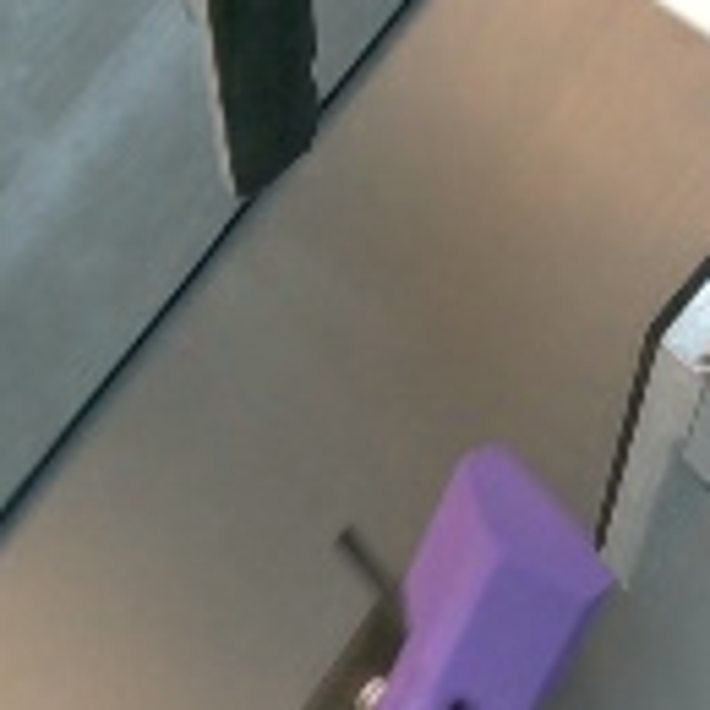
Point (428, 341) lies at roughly 15.9 inches from the camera.
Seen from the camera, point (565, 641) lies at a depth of 9.7 inches.
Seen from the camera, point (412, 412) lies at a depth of 15.6 inches.
